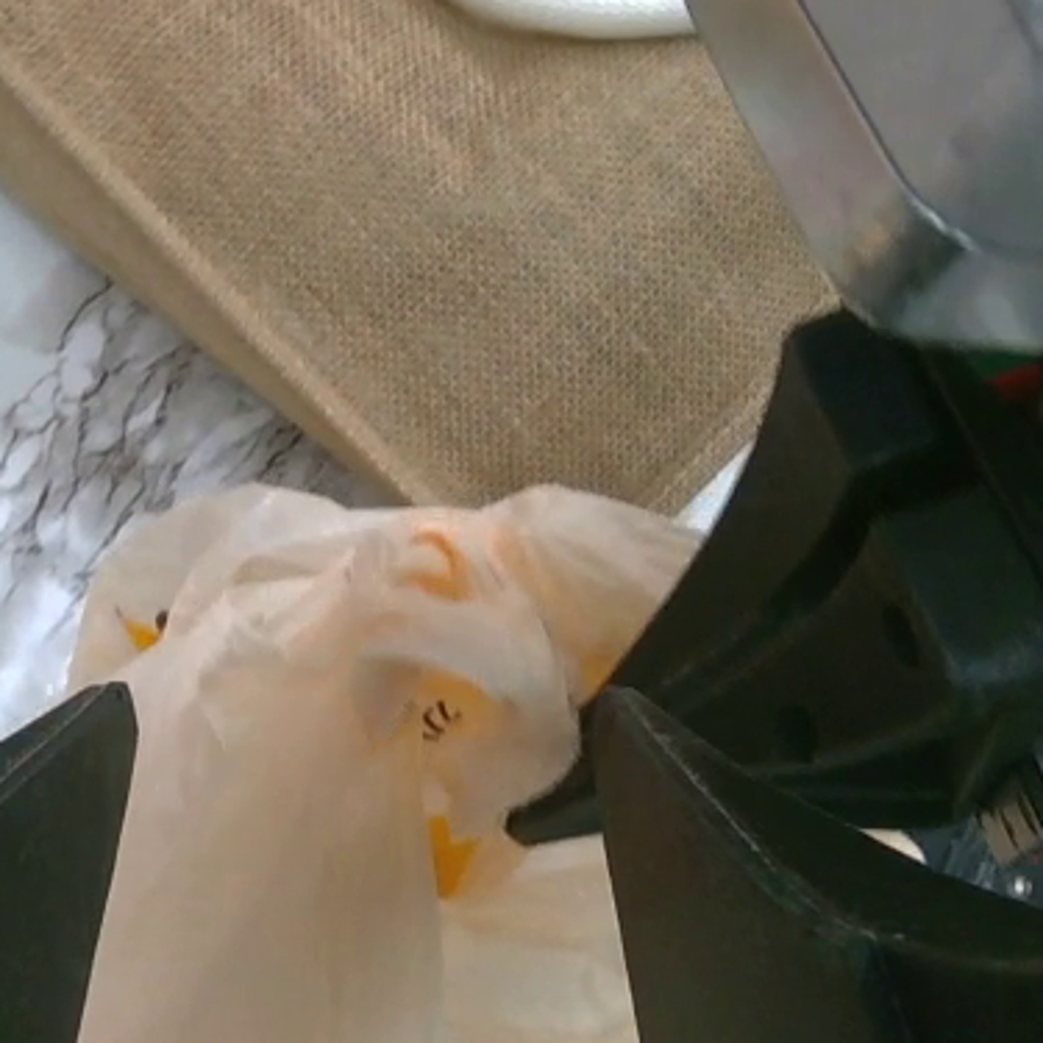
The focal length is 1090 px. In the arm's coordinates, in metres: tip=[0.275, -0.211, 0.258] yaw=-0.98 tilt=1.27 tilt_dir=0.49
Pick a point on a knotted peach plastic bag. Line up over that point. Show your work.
Knotted peach plastic bag: at (360, 685)
Going straight down, the gripper lands at: (156, 887)
Gap right in the image ≈ 0.014 m
Gap up in the image ≈ 0.017 m
Image right, in the arm's axes = (cos(yaw), sin(yaw)) = (cos(-0.98), sin(-0.98)) = (0.557, -0.830)
Image up, in the arm's axes = (-sin(yaw), cos(yaw)) = (0.830, 0.557)
Move = gap right * image right + gap up * image up = 0.014 * (0.557, -0.830) + 0.017 * (0.830, 0.557) = (0.022, -0.002) m
Target = tip + move = (0.275, -0.211) + (0.022, -0.002) = (0.297, -0.213) m
Length of the move = sqrt(0.022^2 + (-0.002)^2) = 0.022 m
Lined up before the move (within 0.02 m)? 0.022 >= 0.02, so no
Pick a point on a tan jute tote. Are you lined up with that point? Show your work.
Tan jute tote: at (502, 257)
Going straight down, the gripper lands at: (156, 887)
Gap right in the image ≈ 0.065 m
Gap up in the image ≈ 0.158 m
Image right, in the arm's axes = (cos(yaw), sin(yaw)) = (cos(-0.98), sin(-0.98)) = (0.557, -0.830)
Image up, in the arm's axes = (-sin(yaw), cos(yaw)) = (0.830, 0.557)
Move = gap right * image right + gap up * image up = 0.065 * (0.557, -0.830) + 0.158 * (0.830, 0.557) = (0.167, 0.034) m
Target = tip + move = (0.275, -0.211) + (0.167, 0.034) = (0.442, -0.177) m
Length of the move = sqrt(0.167^2 + 0.034^2) = 0.170 m
Lined up (within 0.02 m)? 0.170 >= 0.02, so no
